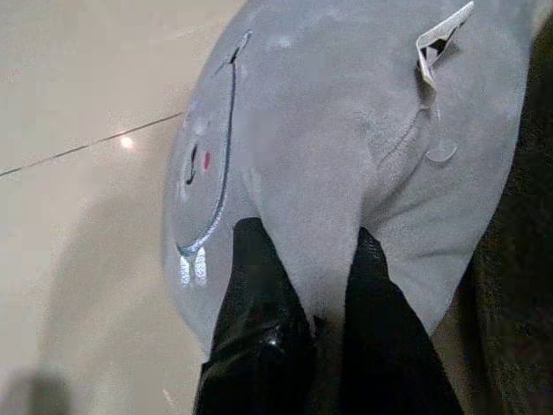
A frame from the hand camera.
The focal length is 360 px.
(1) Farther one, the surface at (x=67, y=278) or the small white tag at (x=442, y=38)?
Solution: the surface at (x=67, y=278)
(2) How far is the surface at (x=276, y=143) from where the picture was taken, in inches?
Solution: 3.3 inches
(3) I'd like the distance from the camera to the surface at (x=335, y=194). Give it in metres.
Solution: 0.071 metres
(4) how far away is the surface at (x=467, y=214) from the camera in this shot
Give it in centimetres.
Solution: 11.7 centimetres
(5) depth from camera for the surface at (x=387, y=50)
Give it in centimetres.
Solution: 9.7 centimetres
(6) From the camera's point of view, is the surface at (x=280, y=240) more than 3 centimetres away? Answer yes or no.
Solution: yes
